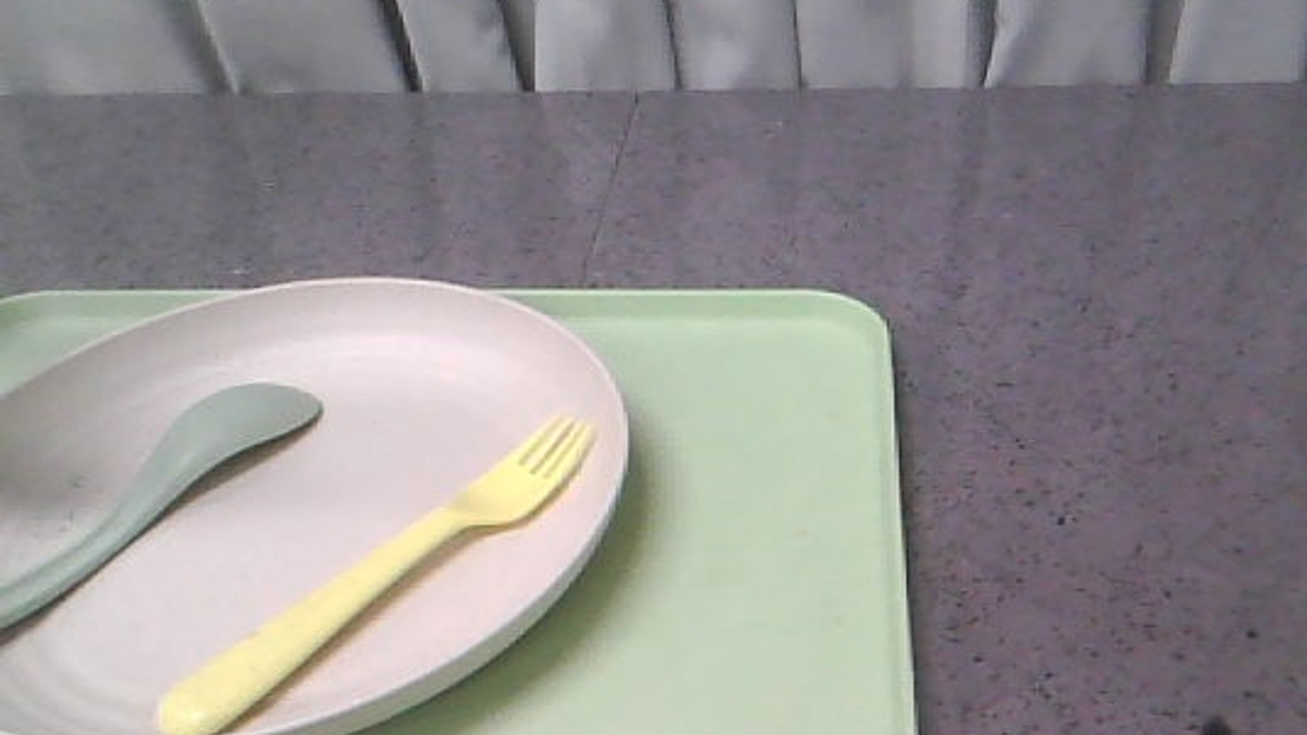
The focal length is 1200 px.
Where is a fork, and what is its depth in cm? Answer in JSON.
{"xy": [370, 587], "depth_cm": 37.3}
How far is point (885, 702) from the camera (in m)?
0.340
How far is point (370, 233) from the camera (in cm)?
56.1
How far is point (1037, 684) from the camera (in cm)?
34.8
